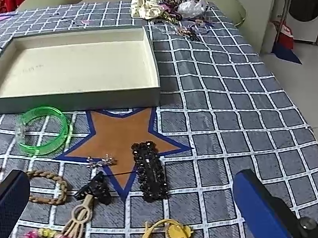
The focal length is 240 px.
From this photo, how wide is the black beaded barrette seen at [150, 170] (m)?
0.03 m

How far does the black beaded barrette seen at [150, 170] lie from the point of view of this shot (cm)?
26 cm

